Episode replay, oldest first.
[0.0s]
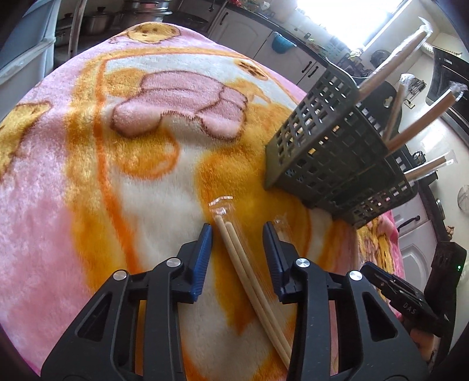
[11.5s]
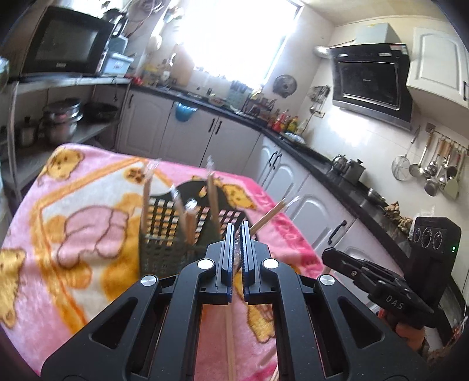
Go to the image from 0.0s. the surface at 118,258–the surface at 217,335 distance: 7.4cm
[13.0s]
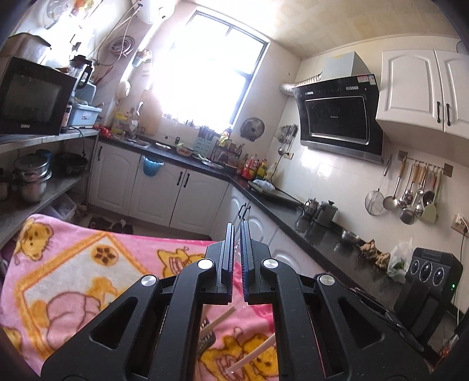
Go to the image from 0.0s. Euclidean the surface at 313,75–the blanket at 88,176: 153.2cm
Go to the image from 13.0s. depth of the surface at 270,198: 128.3cm
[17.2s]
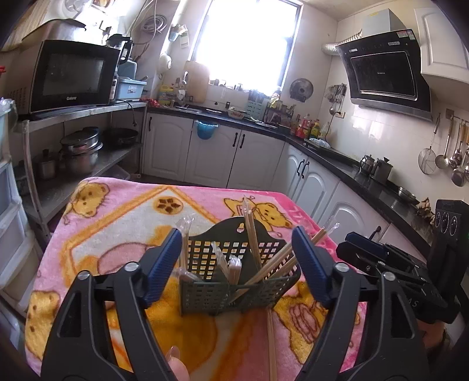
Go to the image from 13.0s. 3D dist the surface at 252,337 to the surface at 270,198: 100.8cm
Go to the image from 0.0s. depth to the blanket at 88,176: 9.2cm
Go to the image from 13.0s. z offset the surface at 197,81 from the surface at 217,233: 25.8cm
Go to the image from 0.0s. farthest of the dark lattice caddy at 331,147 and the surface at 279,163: the surface at 279,163
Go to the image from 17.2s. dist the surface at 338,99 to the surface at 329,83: 35.8cm
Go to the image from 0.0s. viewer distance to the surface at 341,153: 12.6cm
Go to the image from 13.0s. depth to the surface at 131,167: 131.6cm
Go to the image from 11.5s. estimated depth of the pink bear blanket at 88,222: 26.5cm
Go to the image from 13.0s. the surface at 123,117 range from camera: 152.6cm
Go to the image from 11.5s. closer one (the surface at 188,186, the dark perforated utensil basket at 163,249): the dark perforated utensil basket at 163,249
